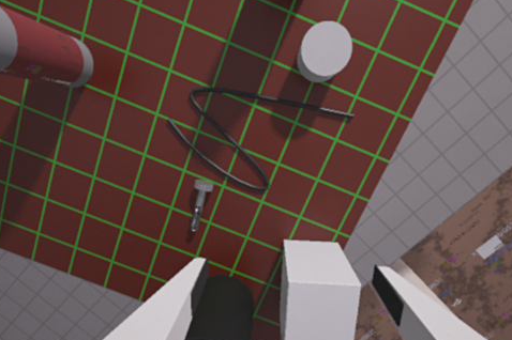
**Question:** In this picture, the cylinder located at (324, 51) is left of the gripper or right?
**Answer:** right

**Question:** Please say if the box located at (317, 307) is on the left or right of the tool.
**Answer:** right

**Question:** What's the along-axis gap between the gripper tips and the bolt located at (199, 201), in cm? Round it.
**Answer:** 19

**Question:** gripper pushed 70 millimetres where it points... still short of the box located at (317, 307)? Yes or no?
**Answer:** Yes.

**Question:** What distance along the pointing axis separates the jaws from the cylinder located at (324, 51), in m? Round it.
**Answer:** 0.16

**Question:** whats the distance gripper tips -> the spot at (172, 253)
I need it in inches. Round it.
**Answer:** 10

